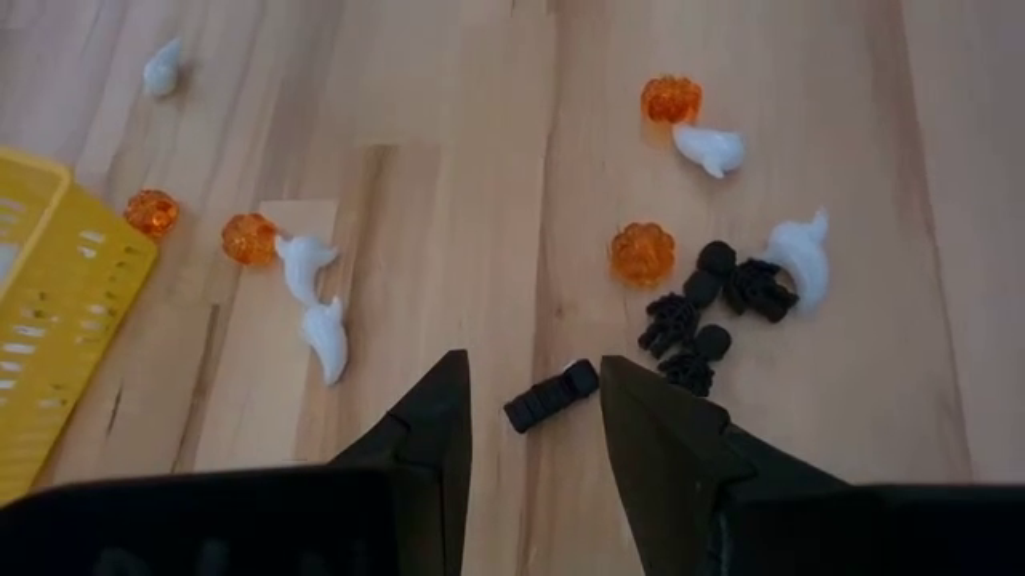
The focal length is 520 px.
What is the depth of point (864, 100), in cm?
19.5
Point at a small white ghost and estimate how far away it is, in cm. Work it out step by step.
Location: (710, 146)
Edges: (676, 146), (742, 158)
Span in the image = √((742 - 676)² + (158 - 146)²) = 67 px
Physical span ≈ 2.4 cm
Depth = focal length · physical span / span in the image = 520 · 2.4 / 67 = 18.6 cm
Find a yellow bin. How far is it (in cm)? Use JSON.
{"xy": [72, 279], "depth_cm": 20.5}
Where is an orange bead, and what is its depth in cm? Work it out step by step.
Location: (643, 250)
Edges: (610, 255), (673, 255)
Span in the image = 673 - 610 = 63 px
Physical span ≈ 2.2 cm
Depth = focal length · physical span / span in the image = 520 · 2.2 / 63 = 18.2 cm
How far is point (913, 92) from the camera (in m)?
0.19
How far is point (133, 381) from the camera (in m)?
0.23
